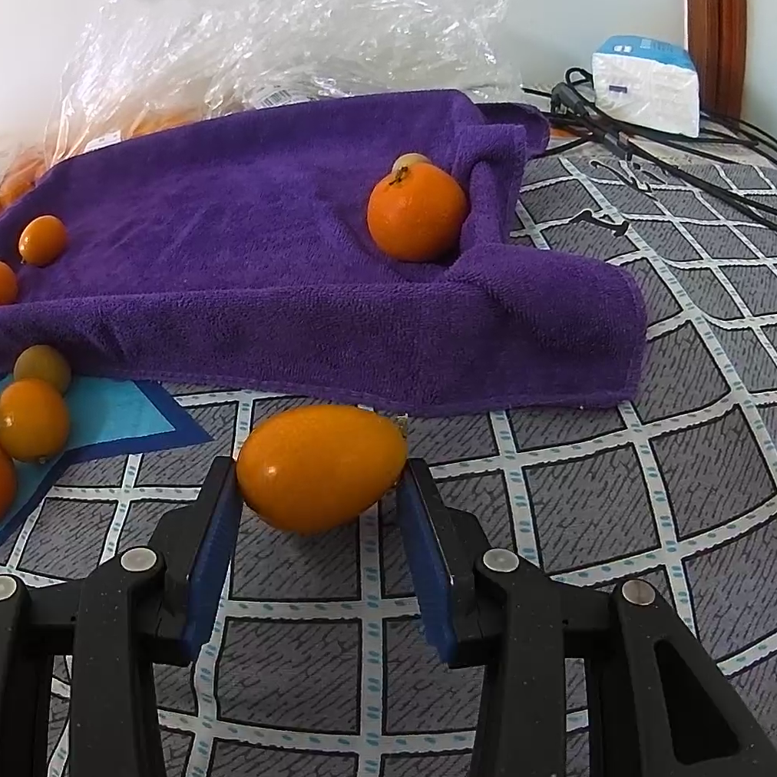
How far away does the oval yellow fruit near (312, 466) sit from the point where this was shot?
10.2 centimeters
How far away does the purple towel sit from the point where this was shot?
23.2 centimeters
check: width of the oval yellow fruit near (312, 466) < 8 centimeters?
yes
